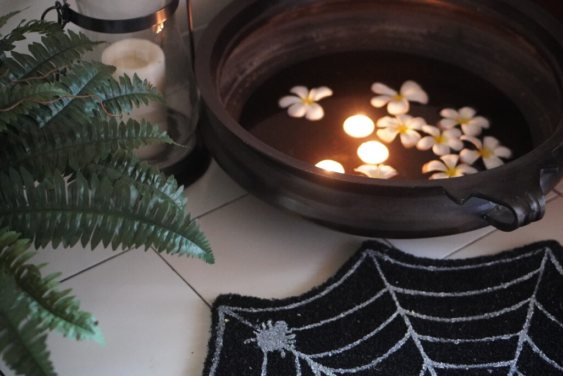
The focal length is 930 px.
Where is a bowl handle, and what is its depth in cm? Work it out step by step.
Location: (509, 198)
Edges: (454, 202), (545, 197)
Apparent size = √((545 − 454)² + (202 − 197)²) = 91 px
Actual size ≈ 10.5 cm
Depth = focal length × actual size / apparent size = 930 × 10.5 / 91 = 107.3 cm
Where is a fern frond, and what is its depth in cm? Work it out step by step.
Location: (137, 175)
Edges: (90, 163), (187, 198)
Apparent size = √((187 − 90)² + (198 − 163)²) = 103 px
Actual size ≈ 11.3 cm
Depth = focal length × actual size / apparent size = 930 × 11.3 / 103 = 102.0 cm
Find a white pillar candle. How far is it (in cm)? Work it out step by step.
Location: (144, 69)
Edges: (131, 38), (161, 150)
Apparent size = √((161 − 131)² + (150 − 38)²) = 116 px
Actual size ≈ 15.4 cm
Depth = focal length × actual size / apparent size = 930 × 15.4 / 116 = 123.5 cm
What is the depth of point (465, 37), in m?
1.39
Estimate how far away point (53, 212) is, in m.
0.97
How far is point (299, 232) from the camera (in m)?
1.27
